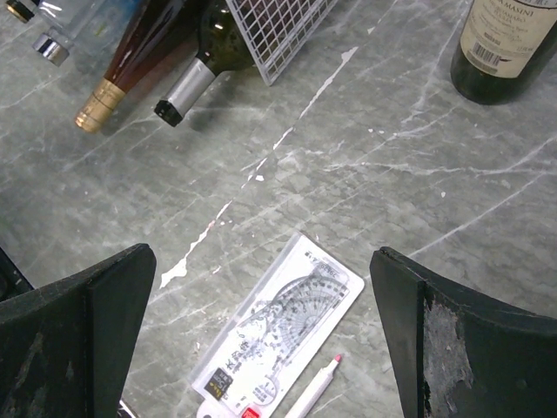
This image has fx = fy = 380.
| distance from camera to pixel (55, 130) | 468 mm |
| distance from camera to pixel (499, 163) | 345 mm |
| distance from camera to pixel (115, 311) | 115 mm |
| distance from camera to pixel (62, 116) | 471 mm |
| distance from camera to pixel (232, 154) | 406 mm |
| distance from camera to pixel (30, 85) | 495 mm |
